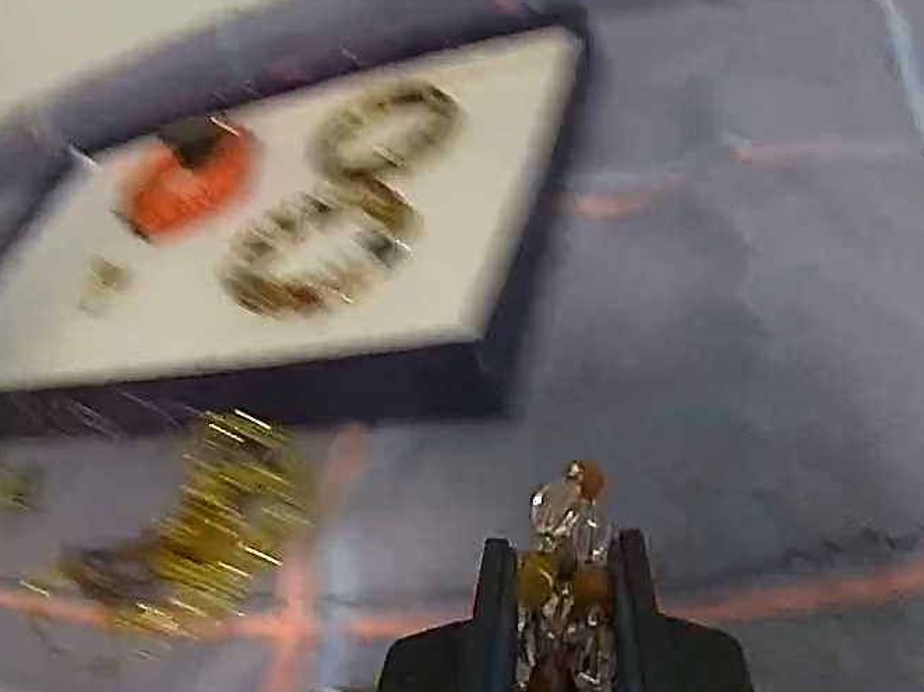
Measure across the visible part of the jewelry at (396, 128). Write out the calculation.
Physical size ≈ 6.4 cm
Edges: (318, 168), (455, 99)
Apparent size = √((455 − 318)² + (168 − 99)²) = 153 px
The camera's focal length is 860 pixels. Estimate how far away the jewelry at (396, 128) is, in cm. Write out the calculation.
Depth = focal length × physical size / apparent size = 860 × 6.4 / 153 = 36.0 cm
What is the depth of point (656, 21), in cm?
34.3
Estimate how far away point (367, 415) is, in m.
0.226
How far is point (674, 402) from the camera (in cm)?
20.6
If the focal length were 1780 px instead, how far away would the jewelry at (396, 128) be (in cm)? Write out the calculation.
Depth = focal length × physical size / apparent size = 1780 × 6.4 / 153 = 74.5 cm
